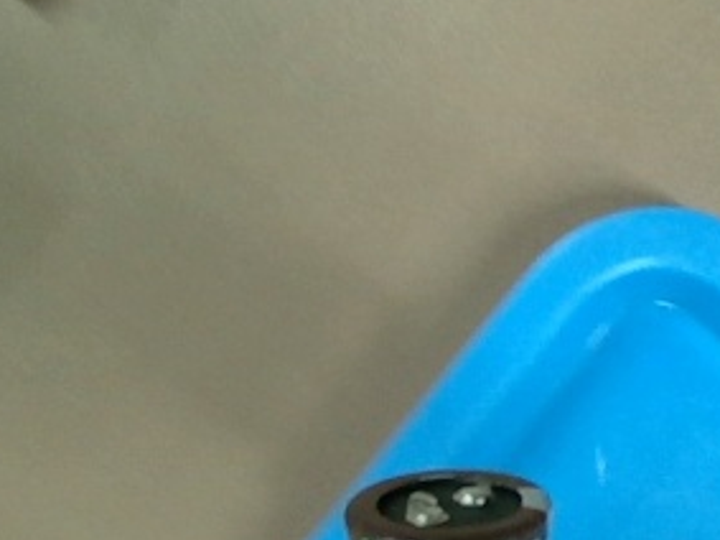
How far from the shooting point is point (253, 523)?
281mm

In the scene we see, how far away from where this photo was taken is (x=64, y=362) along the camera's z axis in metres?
0.293

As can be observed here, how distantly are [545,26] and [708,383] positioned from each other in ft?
0.329

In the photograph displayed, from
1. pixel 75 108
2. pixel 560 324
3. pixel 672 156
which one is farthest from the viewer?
pixel 75 108

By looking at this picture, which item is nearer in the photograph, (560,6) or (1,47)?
(560,6)

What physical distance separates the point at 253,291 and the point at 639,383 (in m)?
0.107

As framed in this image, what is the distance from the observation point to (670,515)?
0.246 meters

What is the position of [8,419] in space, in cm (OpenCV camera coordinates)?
(-9.9, 4.3, 29.8)

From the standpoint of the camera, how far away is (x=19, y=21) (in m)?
0.290

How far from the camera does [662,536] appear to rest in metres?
0.247

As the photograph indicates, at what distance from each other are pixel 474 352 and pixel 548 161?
5.8 cm

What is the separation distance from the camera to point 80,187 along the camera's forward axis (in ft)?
0.945

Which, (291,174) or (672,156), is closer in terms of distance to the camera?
(672,156)

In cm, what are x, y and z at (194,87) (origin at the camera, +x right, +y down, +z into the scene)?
(-4.3, -4.8, 27.7)

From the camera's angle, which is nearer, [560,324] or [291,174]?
[560,324]

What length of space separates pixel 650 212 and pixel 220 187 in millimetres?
119

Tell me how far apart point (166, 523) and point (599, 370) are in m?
0.131

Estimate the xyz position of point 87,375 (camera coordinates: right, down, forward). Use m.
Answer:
(-0.075, 0.030, 0.291)

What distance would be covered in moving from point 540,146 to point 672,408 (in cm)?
7.6

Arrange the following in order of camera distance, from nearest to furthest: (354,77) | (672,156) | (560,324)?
(560,324) < (672,156) < (354,77)

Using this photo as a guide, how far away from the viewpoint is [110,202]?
286 mm

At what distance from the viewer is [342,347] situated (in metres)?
0.271

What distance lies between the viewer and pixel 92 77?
28.5cm
